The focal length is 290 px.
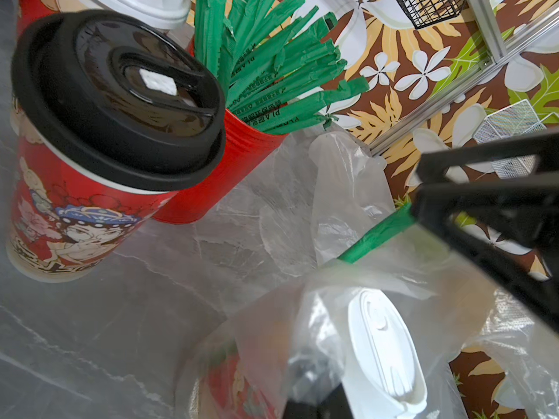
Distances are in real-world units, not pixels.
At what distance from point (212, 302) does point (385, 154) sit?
74.8 centimetres

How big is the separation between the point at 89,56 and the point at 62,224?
8.8 centimetres

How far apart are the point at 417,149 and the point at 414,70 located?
8.33 inches

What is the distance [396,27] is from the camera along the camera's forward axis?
23.22 inches

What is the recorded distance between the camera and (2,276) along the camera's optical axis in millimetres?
227

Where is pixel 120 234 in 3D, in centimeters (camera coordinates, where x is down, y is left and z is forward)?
(1.4, 9.4, 19.2)

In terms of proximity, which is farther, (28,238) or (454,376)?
(454,376)

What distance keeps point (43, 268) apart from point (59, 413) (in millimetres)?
90

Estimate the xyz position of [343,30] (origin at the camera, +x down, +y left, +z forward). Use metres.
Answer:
(-0.344, -0.135, 0.583)

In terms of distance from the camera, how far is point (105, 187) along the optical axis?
141mm

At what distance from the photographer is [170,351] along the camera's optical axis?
27.1 cm

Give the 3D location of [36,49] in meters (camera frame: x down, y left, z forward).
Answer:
(-0.059, 0.094, 0.127)

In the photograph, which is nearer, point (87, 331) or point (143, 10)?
point (143, 10)

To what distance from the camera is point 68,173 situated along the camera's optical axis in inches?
5.42

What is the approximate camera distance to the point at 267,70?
10.86 inches

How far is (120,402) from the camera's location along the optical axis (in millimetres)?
235

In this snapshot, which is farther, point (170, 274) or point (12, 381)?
point (170, 274)

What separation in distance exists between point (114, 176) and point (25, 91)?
1.52 inches

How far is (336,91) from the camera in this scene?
223 mm

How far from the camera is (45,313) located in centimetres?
23.2

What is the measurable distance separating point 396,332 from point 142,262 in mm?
231

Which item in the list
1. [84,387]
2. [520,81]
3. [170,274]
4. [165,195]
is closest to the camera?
[165,195]

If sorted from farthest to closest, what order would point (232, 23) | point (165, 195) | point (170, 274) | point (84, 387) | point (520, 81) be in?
point (520, 81) → point (170, 274) → point (232, 23) → point (84, 387) → point (165, 195)
